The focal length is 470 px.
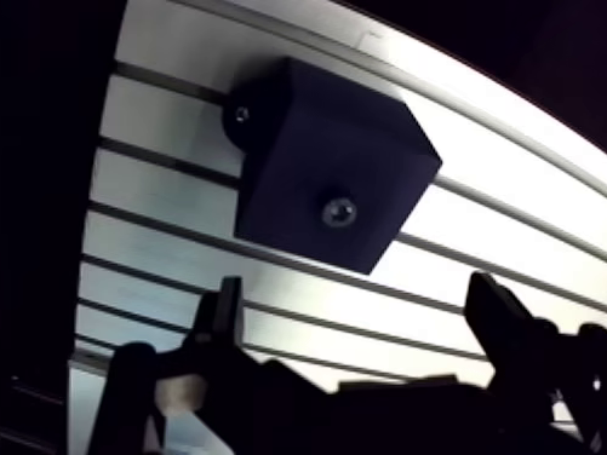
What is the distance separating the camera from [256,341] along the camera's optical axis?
38.0cm

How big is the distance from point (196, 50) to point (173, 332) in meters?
0.23

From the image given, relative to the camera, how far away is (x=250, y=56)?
9.32 inches

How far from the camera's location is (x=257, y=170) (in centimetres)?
20.6

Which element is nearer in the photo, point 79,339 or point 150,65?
point 150,65

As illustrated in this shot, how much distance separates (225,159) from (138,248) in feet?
0.32

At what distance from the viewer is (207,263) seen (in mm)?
323

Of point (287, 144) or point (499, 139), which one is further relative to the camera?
point (499, 139)

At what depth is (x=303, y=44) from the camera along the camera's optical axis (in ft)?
0.78

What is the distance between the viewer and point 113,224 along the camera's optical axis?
29.8cm

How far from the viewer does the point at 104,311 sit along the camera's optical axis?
13.81 inches

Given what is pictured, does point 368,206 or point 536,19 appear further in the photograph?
point 536,19

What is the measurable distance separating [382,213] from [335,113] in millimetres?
54

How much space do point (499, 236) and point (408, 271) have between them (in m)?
0.07

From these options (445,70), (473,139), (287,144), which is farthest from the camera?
(473,139)

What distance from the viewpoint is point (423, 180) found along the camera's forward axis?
20.7 cm

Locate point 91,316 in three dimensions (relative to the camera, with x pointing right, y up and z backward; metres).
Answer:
(-0.175, -0.074, -0.353)

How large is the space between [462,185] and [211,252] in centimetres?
17.8

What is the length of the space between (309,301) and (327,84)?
183 millimetres

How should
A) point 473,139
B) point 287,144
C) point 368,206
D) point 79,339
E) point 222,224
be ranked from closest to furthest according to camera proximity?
point 287,144
point 368,206
point 473,139
point 222,224
point 79,339

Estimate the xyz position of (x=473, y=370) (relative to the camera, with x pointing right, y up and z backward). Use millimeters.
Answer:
(172, -143, -431)

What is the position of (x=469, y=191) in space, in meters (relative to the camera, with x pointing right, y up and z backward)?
(0.114, 0.024, -0.304)

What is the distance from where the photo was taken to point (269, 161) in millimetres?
197
